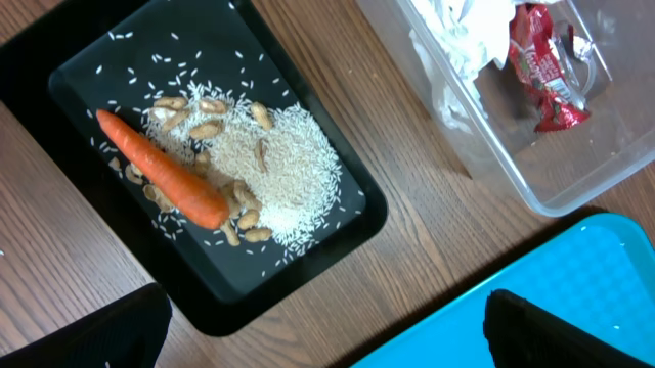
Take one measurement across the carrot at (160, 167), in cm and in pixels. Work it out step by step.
Real size: about 13.6 cm
Endpoints: (97, 111), (222, 222)
Apparent size = sqrt((222 - 97)^2 + (222 - 111)^2) = 167 px
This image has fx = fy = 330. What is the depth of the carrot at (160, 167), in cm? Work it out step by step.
Depth = focal length * real size / apparent size = 330 * 13.6 / 167 = 26.9 cm
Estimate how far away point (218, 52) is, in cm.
27.8
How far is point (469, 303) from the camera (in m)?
0.323
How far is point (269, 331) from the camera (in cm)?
31.7
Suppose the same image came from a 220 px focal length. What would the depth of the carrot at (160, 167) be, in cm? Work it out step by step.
Depth = focal length * real size / apparent size = 220 * 13.6 / 167 = 17.9 cm
